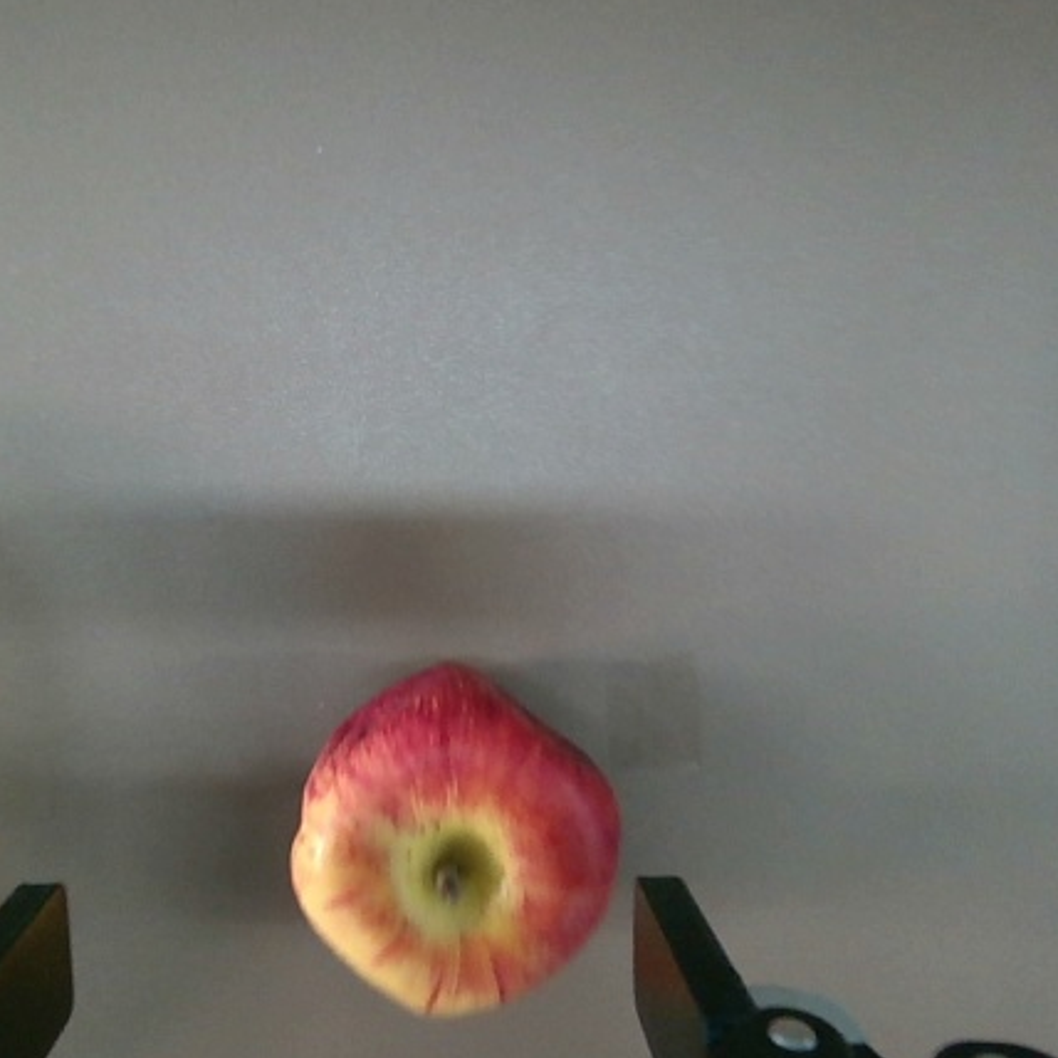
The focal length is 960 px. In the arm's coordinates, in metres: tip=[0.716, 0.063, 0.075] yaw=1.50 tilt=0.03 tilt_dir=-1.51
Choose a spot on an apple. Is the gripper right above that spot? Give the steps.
Apple: pixel (456, 844)
Where the gripper would land: (371, 832)
Offset right in the image ≈ 0.017 m
Offset up in the image ≈ -0.004 m
Image right, in the arm's axes = (cos(yaw), sin(yaw)) = (cos(1.50), sin(1.50)) = (0.071, 0.997)
Image up, in the arm's axes = (-sin(yaw), cos(yaw)) = (-0.997, 0.071)
Move = offset right · image right + offset up · image up = 0.017 · (0.071, 0.997) + (-0.004) · (-0.997, 0.071) = (0.005, 0.017) m
Target = tip + move = (0.716, 0.063) + (0.005, 0.017) = (0.721, 0.080) m
Distance to move = √(0.005² + 0.017²) = 0.018 m
Lined up (within 0.02 m)? 0.018 < 0.02, so yes
